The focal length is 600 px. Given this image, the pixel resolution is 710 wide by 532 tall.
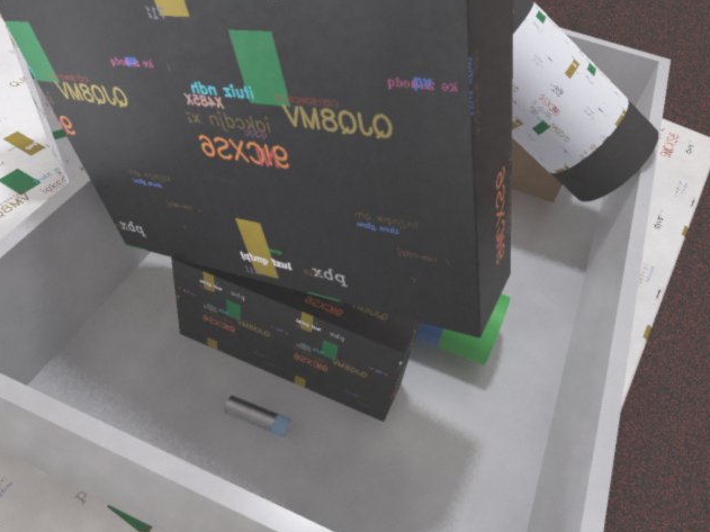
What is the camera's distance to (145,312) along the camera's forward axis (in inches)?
20.00

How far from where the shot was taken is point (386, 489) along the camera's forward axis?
0.427 metres

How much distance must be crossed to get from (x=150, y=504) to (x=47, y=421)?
8.2cm

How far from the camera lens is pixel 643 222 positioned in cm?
46.3

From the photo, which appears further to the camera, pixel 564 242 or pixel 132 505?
pixel 564 242

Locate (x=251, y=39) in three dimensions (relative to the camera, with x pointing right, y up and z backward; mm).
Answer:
(-47, 103, -274)

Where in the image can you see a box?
(297, 335)

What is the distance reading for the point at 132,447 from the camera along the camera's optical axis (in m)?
0.312

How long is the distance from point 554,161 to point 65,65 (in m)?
0.378

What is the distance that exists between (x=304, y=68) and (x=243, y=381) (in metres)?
0.279

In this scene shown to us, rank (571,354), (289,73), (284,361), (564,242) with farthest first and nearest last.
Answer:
(564,242) → (571,354) → (284,361) → (289,73)

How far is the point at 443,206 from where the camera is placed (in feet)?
0.931

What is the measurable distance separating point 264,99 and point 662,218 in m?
0.522

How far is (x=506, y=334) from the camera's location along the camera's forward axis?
52.6 cm

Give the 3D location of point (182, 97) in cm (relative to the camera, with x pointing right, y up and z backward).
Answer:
(-9.1, 9.0, -32.1)

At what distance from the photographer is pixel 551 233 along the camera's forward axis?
61.5cm

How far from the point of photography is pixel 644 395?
1512 mm

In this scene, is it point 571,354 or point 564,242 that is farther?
point 564,242

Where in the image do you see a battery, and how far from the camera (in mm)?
(258, 415), 441 mm
